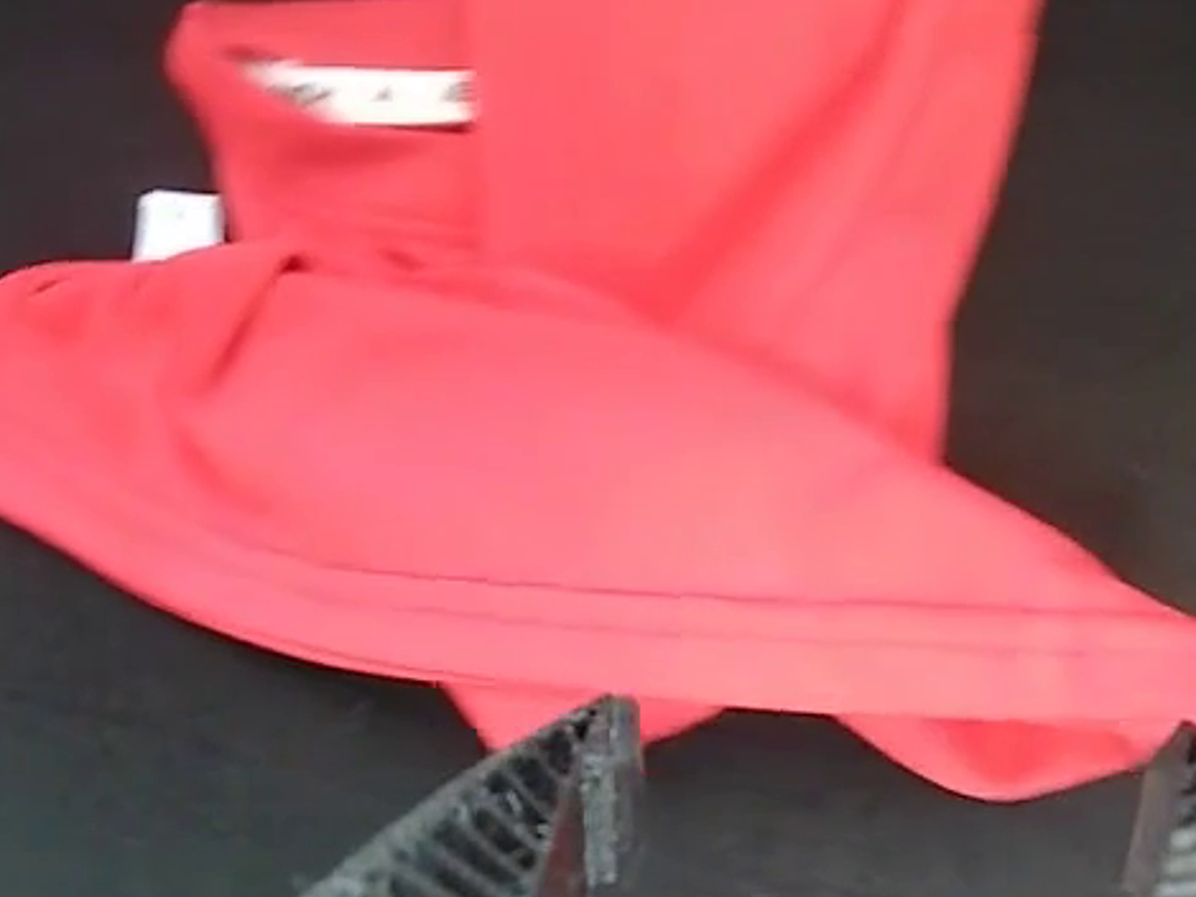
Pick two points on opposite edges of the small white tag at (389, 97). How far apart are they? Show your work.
Actual size ≈ 4.5 cm
Edges: (272, 90), (473, 102)
Size in the image = √((473 - 272)² + (102 - 90)²) = 201 px
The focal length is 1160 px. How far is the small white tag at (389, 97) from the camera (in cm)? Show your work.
Distance = focal length × actual size / size in the image = 1160 × 4.5 / 201 = 26.0 cm
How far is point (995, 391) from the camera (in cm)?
24.7
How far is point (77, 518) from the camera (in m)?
0.246
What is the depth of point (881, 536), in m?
0.196
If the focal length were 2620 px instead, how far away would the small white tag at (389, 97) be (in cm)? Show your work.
Distance = focal length × actual size / size in the image = 2620 × 4.5 / 201 = 58.7 cm
